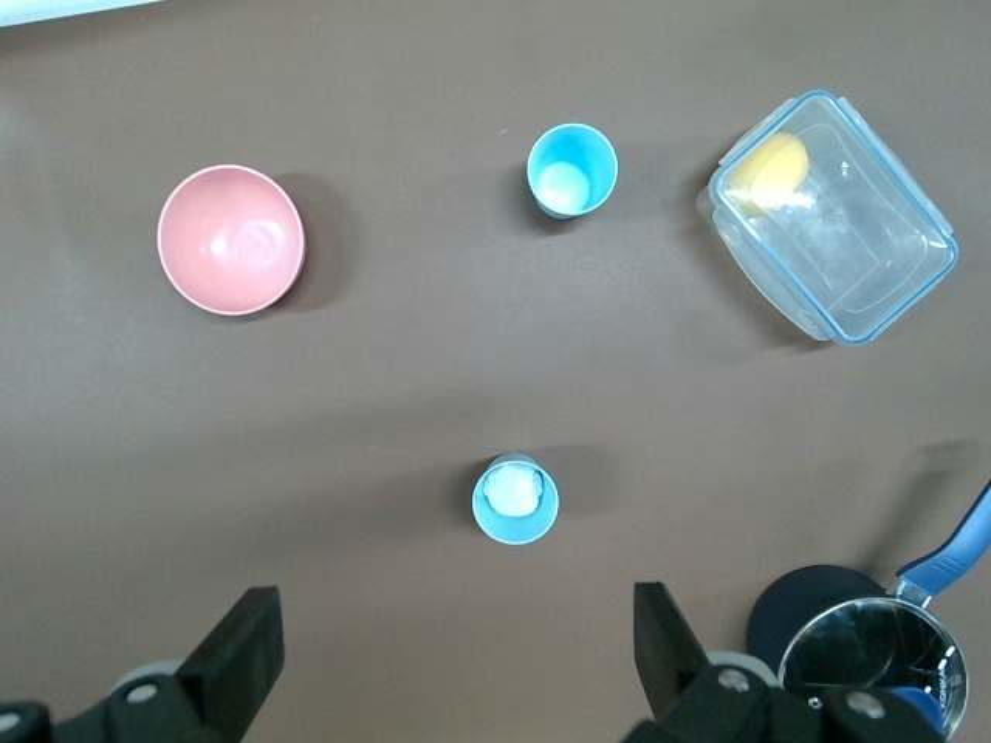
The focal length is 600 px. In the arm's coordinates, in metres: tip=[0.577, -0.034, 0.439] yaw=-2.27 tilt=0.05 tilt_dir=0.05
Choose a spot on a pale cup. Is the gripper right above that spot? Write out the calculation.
Pale cup: at (517, 499)
Going straight down, the gripper lands at: (500, 400)
Gap right in the image: about 0.017 m
Gap up in the image: about -0.094 m
Image right, in the arm's axes = (cos(yaw), sin(yaw)) = (cos(-2.27), sin(-2.27)) = (-0.644, -0.765)
Image up, in the arm's axes = (-sin(yaw), cos(yaw)) = (0.765, -0.644)
Move = gap right * image right + gap up * image up = 0.017 * (-0.644, -0.765) + (-0.094) * (0.765, -0.644) = (-0.083, 0.048) m
Target = tip + move = (0.577, -0.034) + (-0.083, 0.048) = (0.494, 0.014) m
Distance to move = sqrt((-0.083)^2 + 0.048^2) = 0.096 m
Lined up (within 0.02 m)? 0.096 >= 0.02, so no
